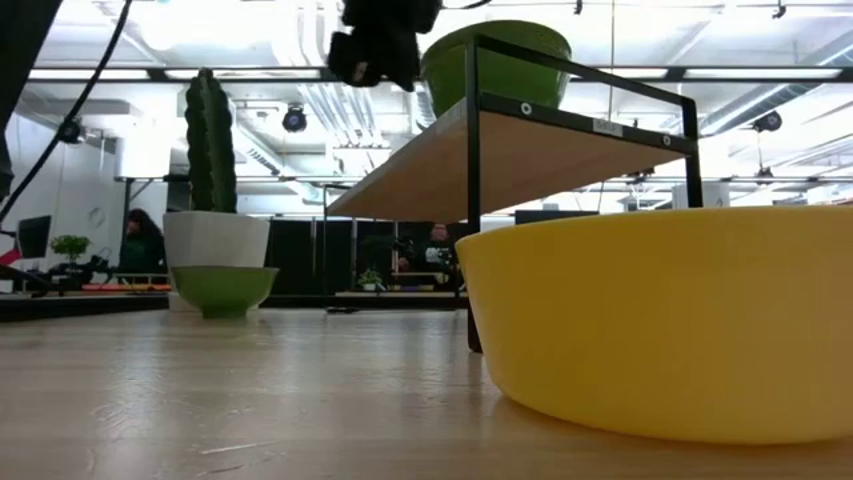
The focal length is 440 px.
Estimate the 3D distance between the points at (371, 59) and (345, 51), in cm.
6.1
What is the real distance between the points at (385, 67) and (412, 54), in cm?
3.1
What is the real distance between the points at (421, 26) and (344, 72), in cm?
10.3
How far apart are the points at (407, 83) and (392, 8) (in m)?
0.069
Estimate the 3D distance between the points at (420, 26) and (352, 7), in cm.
9.0
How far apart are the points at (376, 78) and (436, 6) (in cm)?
10.3
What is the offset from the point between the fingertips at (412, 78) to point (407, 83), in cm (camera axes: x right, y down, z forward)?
-0.5, 0.4, 0.4
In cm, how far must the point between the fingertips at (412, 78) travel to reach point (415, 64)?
1.4
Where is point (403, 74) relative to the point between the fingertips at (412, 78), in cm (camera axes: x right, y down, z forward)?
-0.9, -0.7, 0.8
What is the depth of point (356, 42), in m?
0.432
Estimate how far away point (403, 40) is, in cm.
40.8
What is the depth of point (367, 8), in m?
0.402
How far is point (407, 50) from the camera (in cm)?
40.9
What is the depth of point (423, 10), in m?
0.473
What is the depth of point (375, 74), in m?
0.517
